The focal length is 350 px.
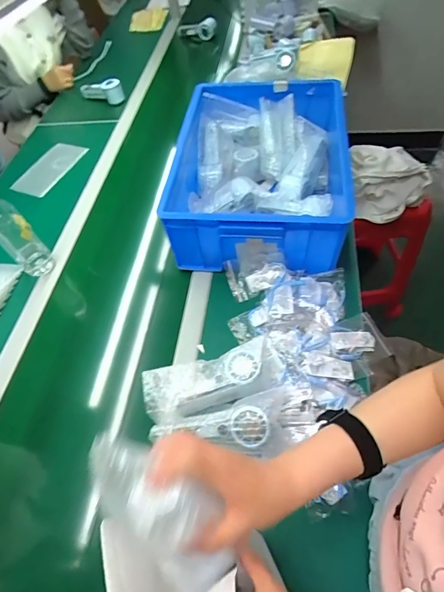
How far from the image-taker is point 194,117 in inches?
32.42

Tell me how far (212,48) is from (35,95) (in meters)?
0.684

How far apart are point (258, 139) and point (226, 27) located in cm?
91.2

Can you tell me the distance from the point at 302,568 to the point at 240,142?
2.865 feet

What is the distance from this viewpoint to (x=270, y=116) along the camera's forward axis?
2.751 ft

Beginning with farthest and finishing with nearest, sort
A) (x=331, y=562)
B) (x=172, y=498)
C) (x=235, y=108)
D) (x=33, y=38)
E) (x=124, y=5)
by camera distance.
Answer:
(x=124, y=5) → (x=33, y=38) → (x=235, y=108) → (x=331, y=562) → (x=172, y=498)

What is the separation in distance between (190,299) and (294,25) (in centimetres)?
111.8

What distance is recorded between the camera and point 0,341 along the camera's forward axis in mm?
758

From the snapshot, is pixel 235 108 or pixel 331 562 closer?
pixel 331 562

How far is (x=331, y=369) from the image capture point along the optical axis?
587 mm

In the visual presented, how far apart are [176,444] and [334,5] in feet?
4.951

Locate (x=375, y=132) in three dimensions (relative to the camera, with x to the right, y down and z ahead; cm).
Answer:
(81.6, -87.0, 187.6)

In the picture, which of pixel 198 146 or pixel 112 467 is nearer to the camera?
pixel 112 467

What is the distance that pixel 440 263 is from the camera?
182.5cm

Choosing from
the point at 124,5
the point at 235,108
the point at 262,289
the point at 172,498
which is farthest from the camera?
the point at 124,5

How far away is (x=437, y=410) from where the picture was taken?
1.196 feet

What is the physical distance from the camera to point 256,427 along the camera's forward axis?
19.79 inches

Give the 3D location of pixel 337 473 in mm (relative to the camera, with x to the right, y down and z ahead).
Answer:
(108, 166, 331)

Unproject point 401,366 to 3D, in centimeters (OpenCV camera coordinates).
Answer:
(64.1, 25.1, 126.3)

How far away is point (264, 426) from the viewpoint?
0.502 meters

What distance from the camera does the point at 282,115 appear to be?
839mm

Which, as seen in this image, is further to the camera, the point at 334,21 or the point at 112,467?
the point at 334,21

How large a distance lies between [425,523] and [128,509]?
0.248 meters
